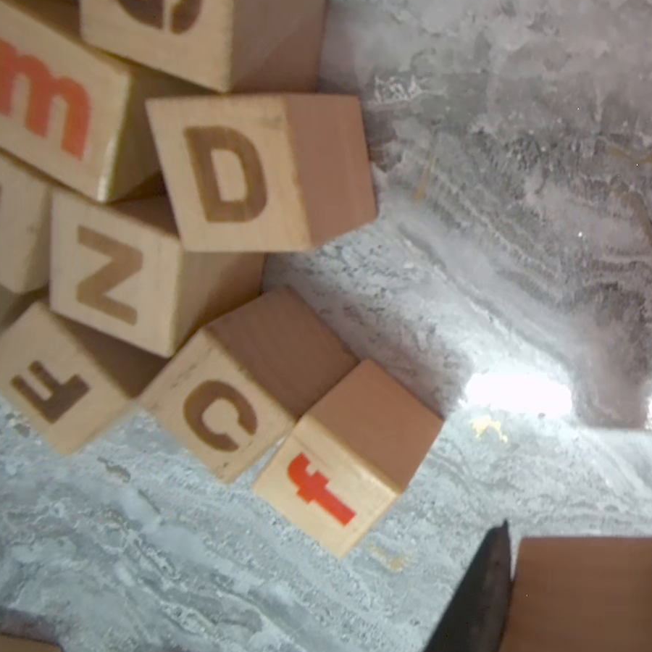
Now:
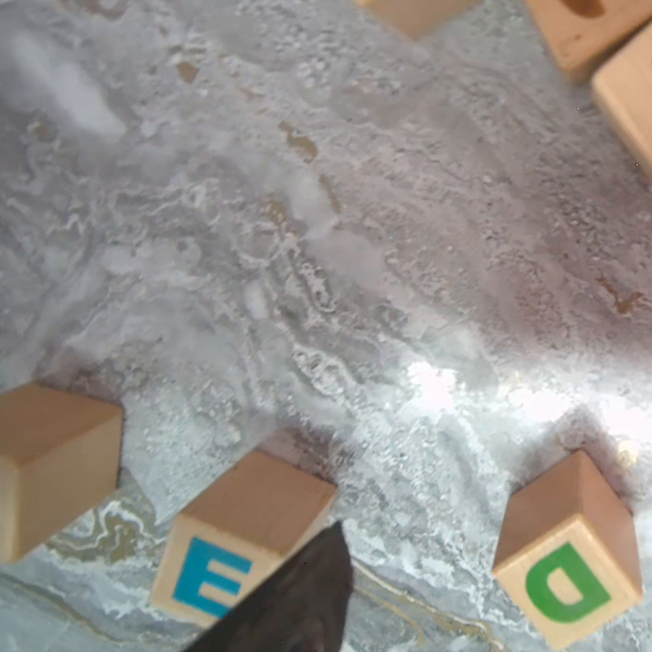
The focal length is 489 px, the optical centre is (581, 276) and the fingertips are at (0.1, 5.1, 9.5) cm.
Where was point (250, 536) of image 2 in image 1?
out of view
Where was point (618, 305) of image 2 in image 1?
[390, 563]
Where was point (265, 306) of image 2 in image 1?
[131, 578]
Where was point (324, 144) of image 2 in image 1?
[133, 469]
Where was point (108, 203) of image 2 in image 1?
[3, 518]
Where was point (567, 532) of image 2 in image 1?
out of view
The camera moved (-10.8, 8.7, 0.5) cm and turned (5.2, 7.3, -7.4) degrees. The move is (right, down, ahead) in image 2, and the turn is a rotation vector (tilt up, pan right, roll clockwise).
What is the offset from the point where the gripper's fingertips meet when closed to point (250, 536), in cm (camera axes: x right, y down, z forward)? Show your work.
Same point in image 1: out of view, so can't triangulate
Depth by eye ≈ 12.9 cm
Right of the camera ≈ -8.8 cm
Down from the camera ≈ 6.4 cm
Offset = (right, down, depth) - fingertips = (-8.8, 6.4, 12.9) - (0.1, 5.1, 9.5) = (-8.9, 1.3, 3.4) cm
Would closing now pinch that exact spot? no
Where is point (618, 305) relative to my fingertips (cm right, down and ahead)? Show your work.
Same point in image 1: (390, 563)
Lens distortion: small
With the camera's turn undone = (390, 563) rotated by (-5.2, -7.3, 7.4) degrees = (255, 613)
Parallax in x = 255 - 618 = -363 px
Pixels from centre = 255 - 581 = -326 px
Depth = (focal length × move right - pixels from centre × move ahead) / parallax = (489 × (-10.8) - (-326) × 0.5) / (-363) = (-5281.2 - (-163)) / (-363) = -5118.2 / (-363) = 14.1 cm
Right of the camera = (x - centre x) × depth / focal length = (618 - 581) × 14.1 / 489 = 1.1 cm
Down from the camera = (y - centre y) × depth / focal length = (305 - 276) × 14.1 / 489 = 0.8 cm
Offset = (right, down, depth) - fingertips = (1.1, 0.8, 14.1) - (0.1, 5.1, 9.5) = (1.0, -4.3, 4.6) cm
Would closing now pinch that exact spot? no
